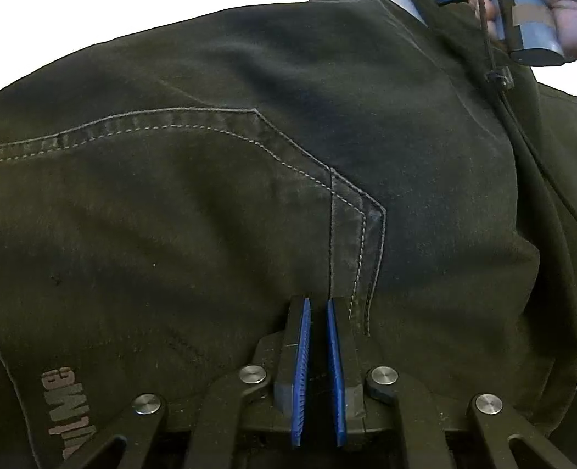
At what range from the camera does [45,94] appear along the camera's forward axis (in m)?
0.120

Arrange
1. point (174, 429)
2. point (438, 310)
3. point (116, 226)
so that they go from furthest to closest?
point (438, 310)
point (116, 226)
point (174, 429)

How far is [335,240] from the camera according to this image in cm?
13.4

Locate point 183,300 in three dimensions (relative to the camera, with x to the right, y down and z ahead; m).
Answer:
(-0.036, 0.022, 0.112)

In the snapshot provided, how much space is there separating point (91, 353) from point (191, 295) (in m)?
0.044

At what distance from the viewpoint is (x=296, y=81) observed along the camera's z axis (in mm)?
148

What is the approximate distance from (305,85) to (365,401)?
0.437 feet

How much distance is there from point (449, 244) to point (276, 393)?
0.103 meters

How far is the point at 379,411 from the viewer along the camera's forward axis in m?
0.071

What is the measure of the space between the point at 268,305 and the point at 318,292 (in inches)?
0.80

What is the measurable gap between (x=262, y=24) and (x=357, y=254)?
0.132 metres

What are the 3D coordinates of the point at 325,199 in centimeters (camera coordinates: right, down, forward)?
(1.5, -1.4, 13.7)

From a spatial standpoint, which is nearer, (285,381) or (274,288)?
(285,381)

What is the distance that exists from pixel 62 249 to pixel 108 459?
0.075m

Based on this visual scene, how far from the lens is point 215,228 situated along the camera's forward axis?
12.1 cm

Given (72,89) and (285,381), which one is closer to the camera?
(285,381)

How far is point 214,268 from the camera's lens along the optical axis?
4.66 inches

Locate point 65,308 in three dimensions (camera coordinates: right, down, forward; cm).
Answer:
(-7.9, 2.6, 9.9)

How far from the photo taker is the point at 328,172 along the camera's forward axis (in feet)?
0.458

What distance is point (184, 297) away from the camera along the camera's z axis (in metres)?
0.112

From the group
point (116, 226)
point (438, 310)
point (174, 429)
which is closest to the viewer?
point (174, 429)

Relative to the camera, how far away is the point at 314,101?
0.146m
